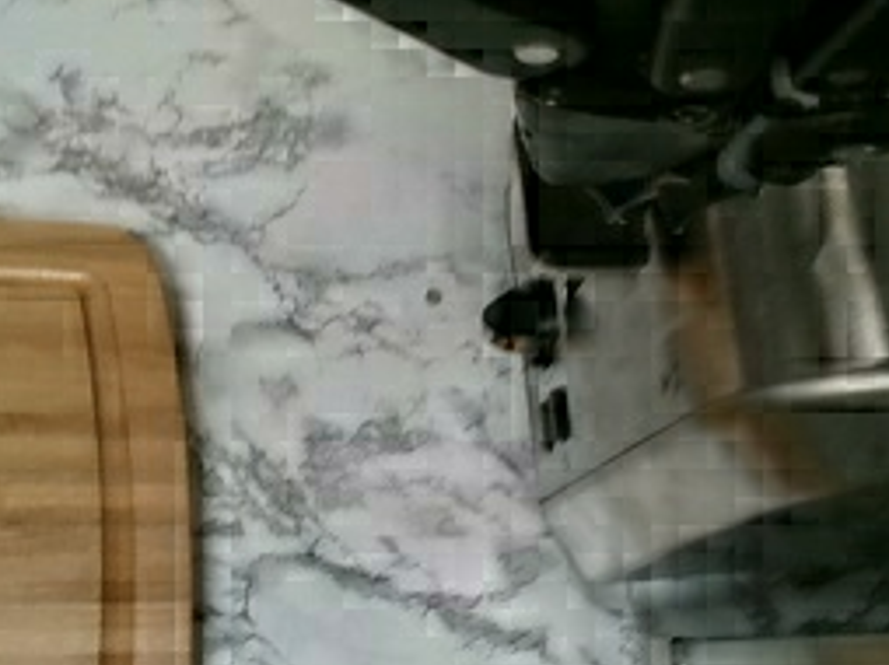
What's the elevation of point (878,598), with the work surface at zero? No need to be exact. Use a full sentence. Point (878,598) is 0 in above the work surface.
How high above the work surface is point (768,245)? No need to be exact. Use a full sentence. Point (768,245) is 6 in above the work surface.
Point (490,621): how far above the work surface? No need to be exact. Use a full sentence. Point (490,621) is 0 in above the work surface.
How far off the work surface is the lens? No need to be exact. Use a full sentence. The camera is 14 in above the work surface.
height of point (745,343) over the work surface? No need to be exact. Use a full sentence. Point (745,343) is 6 in above the work surface.
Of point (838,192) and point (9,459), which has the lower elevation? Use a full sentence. The one that's lower is point (9,459).
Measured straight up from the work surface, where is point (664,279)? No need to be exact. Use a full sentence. Measured up from the work surface, point (664,279) is at 5 in.
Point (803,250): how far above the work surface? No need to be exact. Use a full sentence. Relative to the work surface, the height of point (803,250) is 7 in.
